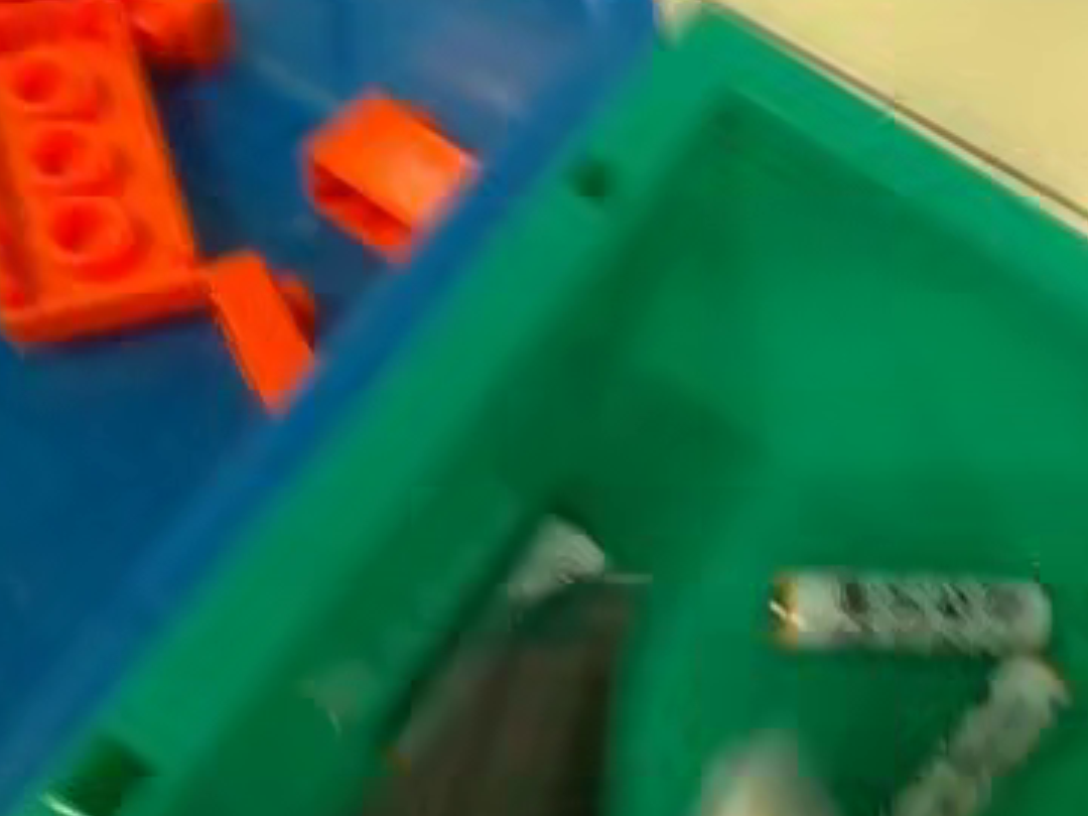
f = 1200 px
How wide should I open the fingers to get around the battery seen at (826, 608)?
0.5 inches
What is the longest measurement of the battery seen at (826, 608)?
1.9 inches
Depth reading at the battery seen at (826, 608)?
8.1 inches
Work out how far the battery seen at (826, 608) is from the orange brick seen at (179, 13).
6.3 inches
